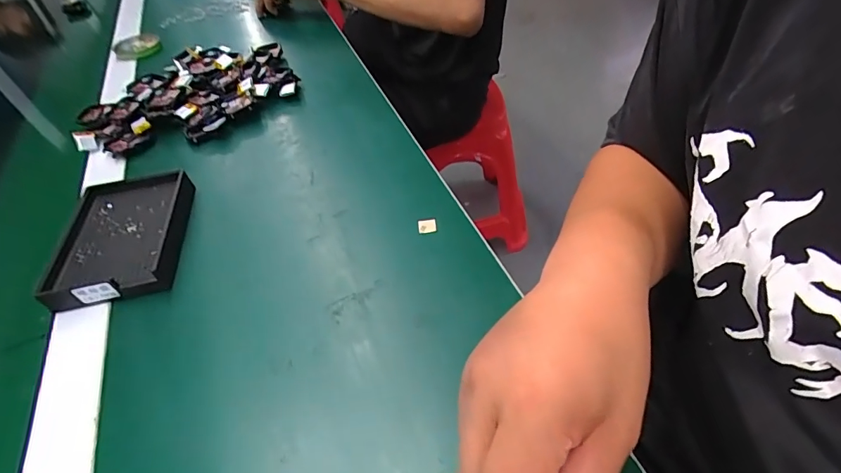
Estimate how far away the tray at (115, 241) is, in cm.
40.3
